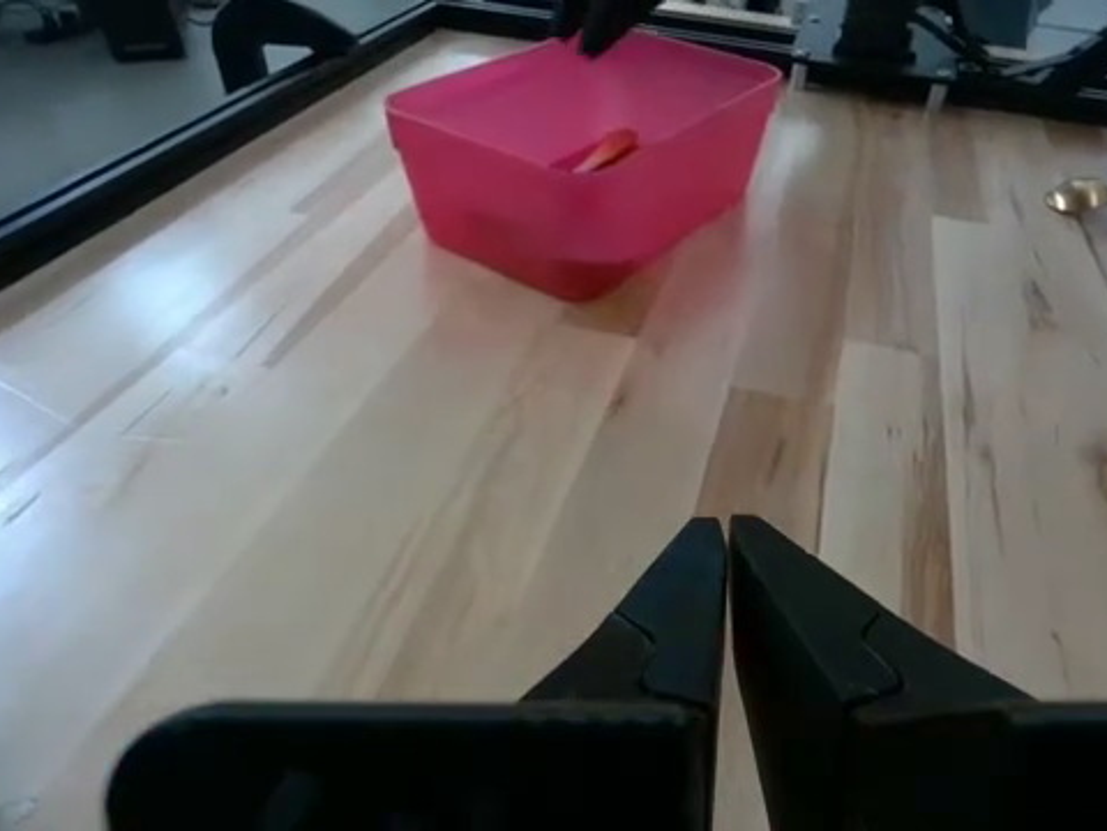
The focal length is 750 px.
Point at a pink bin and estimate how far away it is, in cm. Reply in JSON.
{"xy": [496, 123], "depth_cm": 40.1}
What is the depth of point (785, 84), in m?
0.591
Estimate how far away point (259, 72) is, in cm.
53.3
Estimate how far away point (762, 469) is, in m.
0.276
